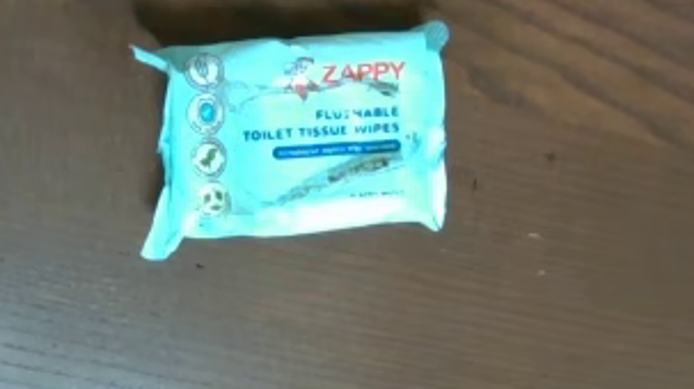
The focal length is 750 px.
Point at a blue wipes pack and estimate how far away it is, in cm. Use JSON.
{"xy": [303, 145], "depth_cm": 27.5}
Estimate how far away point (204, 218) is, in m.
0.275
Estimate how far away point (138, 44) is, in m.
0.287
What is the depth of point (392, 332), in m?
0.330
